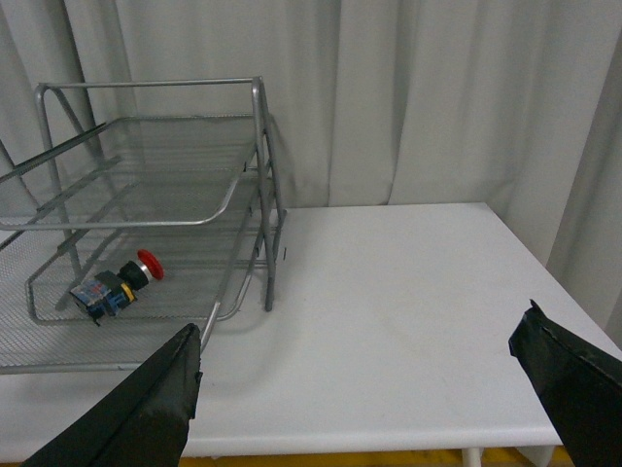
Q1. With respect to the gripper, is the button seen at <118, 284> located on the left or on the right?
(a) right (b) left
A1. b

Q2. Question for the scene: gripper goes 20 cm ahead in its facing direction — is the rack seen at <263, 195> still beyond it?
(a) Yes (b) No
A2. a

Q3. What is the distance between the camera and the button seen at <118, 284>?
(a) 81 cm (b) 40 cm
A3. b

